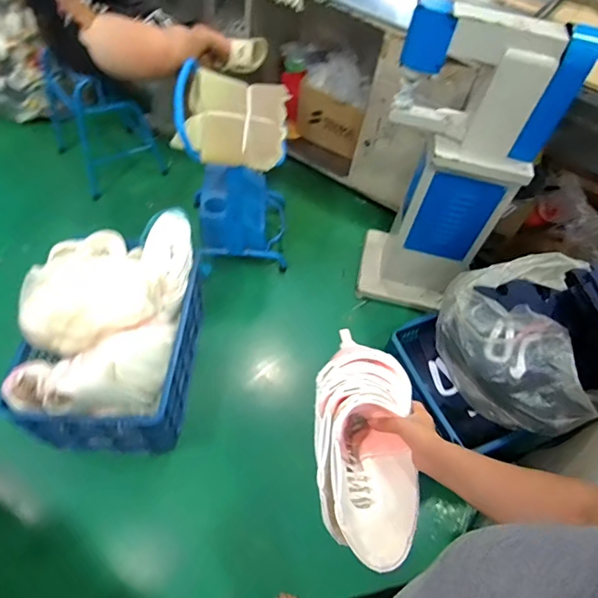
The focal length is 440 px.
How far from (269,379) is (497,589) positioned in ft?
4.09

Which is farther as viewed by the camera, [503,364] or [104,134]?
[104,134]

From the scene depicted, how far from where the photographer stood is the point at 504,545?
28.6 centimetres

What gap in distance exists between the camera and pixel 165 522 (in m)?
1.21

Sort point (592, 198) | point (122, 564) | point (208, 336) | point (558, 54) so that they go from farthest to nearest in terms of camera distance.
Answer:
point (592, 198) > point (208, 336) > point (122, 564) > point (558, 54)

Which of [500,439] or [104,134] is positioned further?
[104,134]

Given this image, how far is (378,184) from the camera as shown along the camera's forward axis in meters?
1.87

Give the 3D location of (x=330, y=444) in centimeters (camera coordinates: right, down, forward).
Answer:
(4.4, 20.2, 60.8)

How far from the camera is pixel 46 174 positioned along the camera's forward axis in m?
2.08

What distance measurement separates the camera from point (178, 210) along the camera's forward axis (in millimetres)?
2009

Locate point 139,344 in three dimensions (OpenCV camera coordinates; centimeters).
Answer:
(-40.0, 11.4, 109.5)

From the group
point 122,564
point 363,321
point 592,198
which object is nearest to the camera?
point 122,564

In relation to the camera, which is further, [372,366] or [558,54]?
[558,54]

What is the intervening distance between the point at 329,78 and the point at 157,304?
127.1 cm

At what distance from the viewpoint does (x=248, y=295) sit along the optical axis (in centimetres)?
164.4

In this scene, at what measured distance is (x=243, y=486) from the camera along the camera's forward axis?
4.210 ft

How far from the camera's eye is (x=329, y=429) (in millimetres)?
620

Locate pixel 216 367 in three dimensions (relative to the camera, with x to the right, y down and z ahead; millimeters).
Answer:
(-269, 226, 1433)

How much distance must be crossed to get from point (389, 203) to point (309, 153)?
0.51 metres

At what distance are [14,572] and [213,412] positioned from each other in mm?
629

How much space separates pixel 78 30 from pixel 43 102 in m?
0.72

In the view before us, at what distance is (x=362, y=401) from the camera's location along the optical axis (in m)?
0.64

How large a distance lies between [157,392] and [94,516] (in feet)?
1.37
